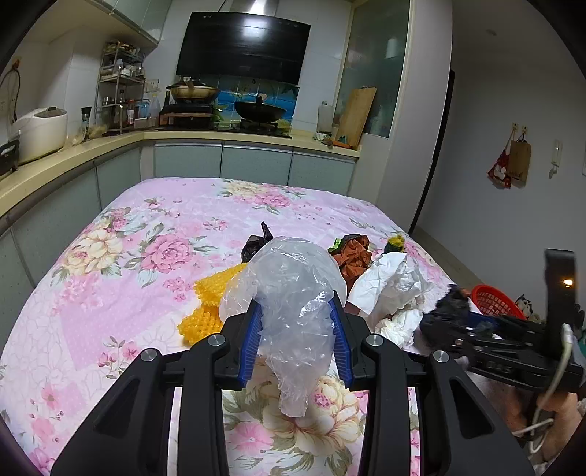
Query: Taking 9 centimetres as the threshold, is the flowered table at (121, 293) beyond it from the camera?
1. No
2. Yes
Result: 2
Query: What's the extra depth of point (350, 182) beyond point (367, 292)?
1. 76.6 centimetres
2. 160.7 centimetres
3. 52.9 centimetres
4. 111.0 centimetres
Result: 4
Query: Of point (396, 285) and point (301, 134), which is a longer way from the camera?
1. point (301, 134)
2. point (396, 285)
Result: 1
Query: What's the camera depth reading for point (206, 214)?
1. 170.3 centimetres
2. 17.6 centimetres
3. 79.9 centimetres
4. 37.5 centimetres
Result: 4
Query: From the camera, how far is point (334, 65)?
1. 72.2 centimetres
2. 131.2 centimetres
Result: 2
